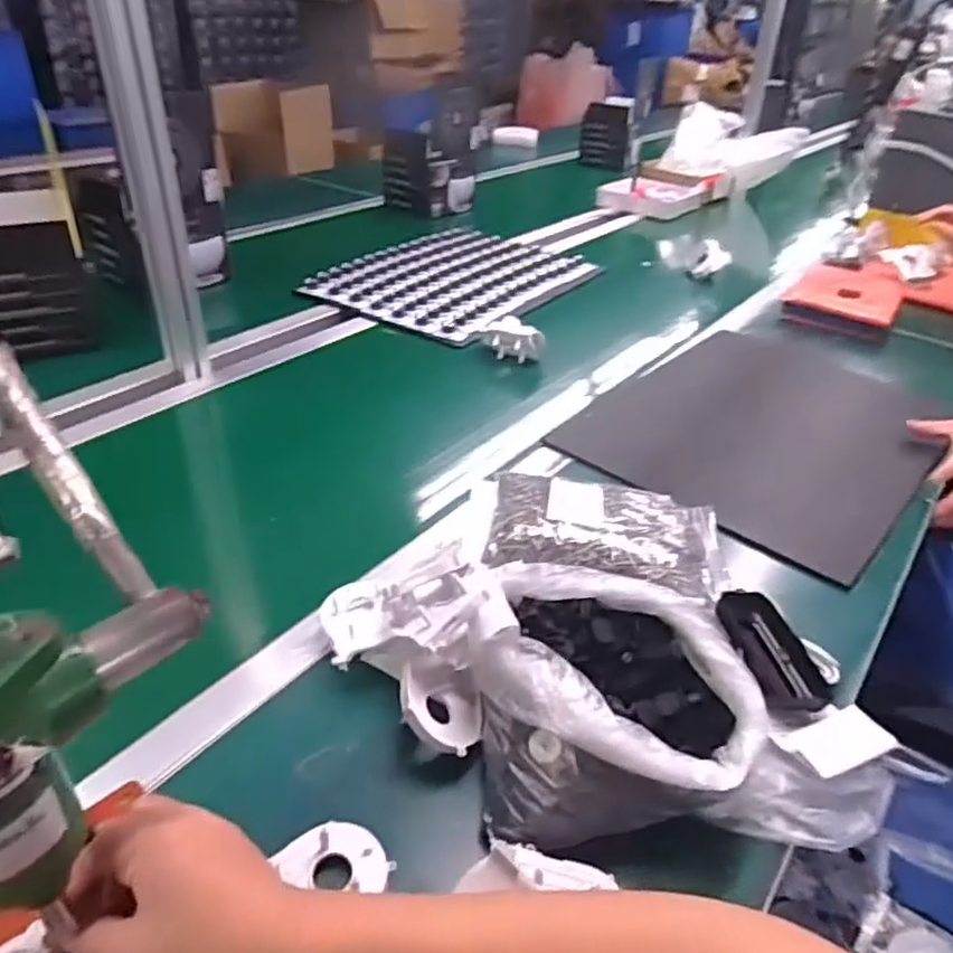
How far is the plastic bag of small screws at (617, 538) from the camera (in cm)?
68.4
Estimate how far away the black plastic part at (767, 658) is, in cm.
58.0
